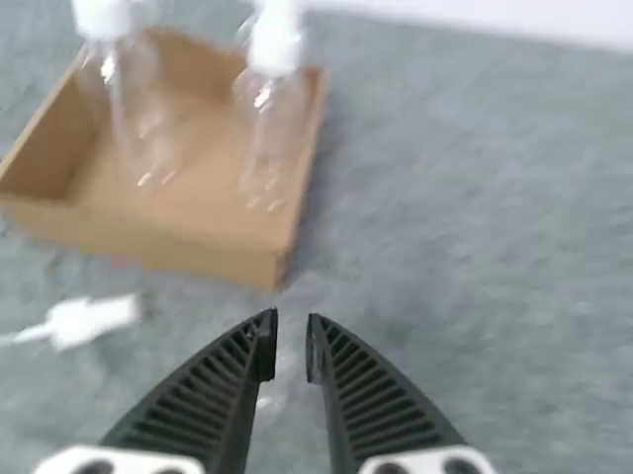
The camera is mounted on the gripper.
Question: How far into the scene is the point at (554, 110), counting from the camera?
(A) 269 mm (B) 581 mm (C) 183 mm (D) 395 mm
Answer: D

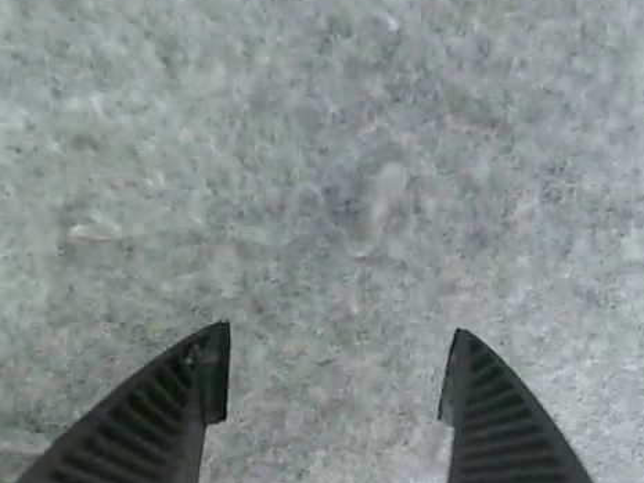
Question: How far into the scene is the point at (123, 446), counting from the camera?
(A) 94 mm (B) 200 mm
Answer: A

